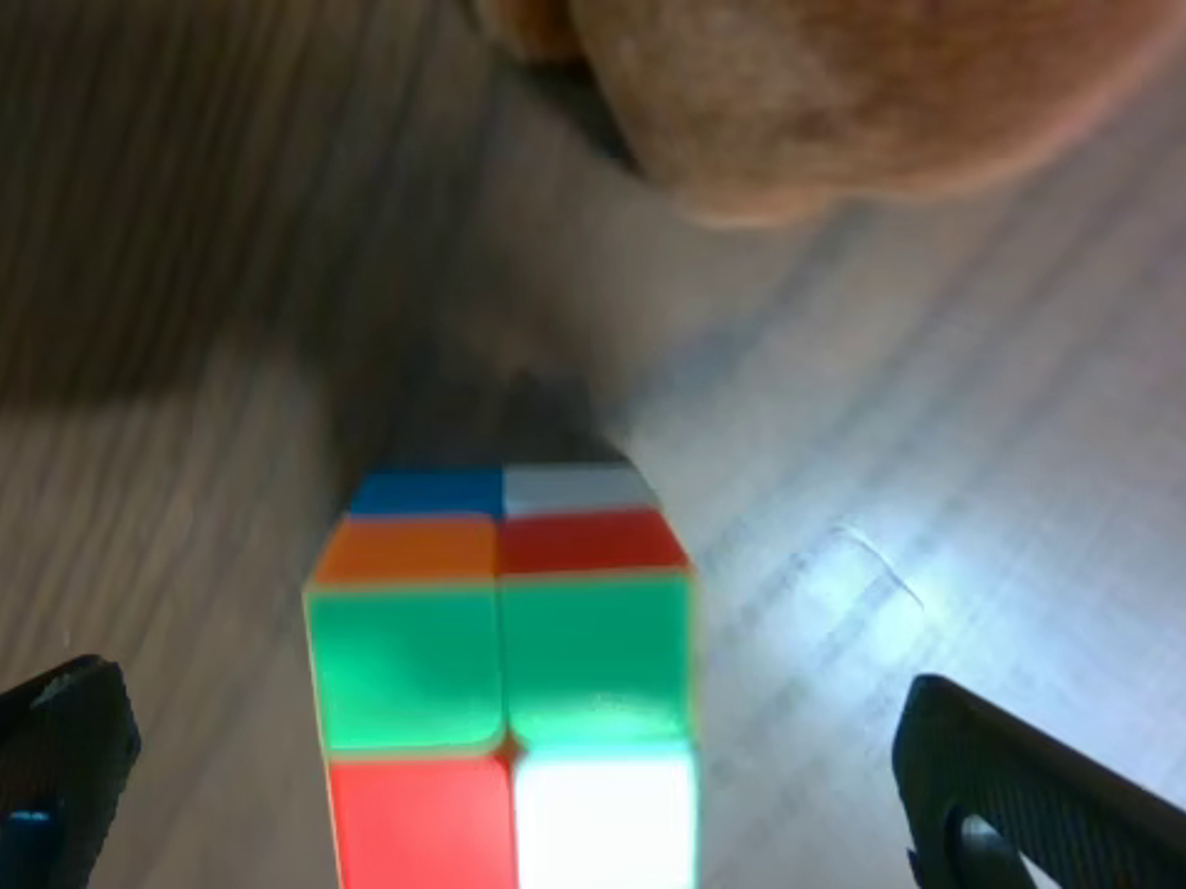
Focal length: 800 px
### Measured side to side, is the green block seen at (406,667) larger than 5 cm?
No.

